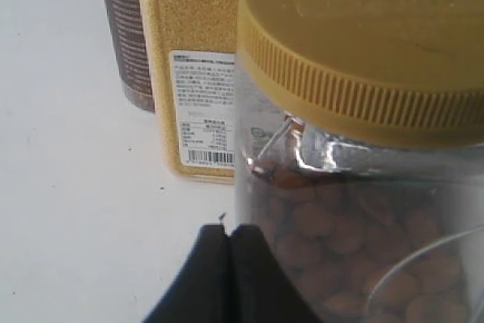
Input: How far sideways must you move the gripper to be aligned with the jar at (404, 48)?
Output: 1.7 inches right
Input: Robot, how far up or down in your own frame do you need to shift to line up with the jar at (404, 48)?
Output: 1.6 inches up
